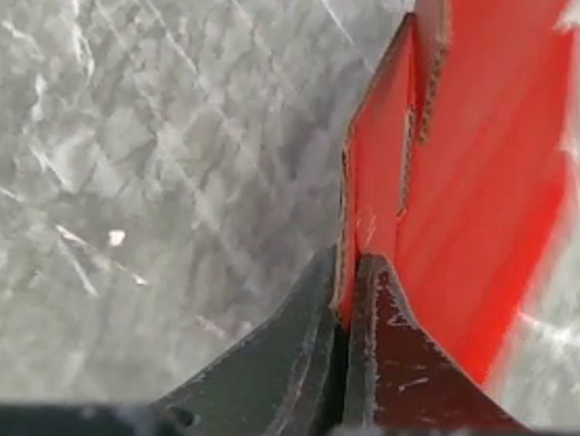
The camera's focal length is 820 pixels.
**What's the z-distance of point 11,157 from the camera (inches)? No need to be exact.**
12 inches

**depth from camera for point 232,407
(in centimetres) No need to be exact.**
8 centimetres

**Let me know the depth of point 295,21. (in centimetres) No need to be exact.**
37 centimetres

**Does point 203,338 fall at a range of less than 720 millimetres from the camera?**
yes

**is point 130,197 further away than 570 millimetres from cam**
no

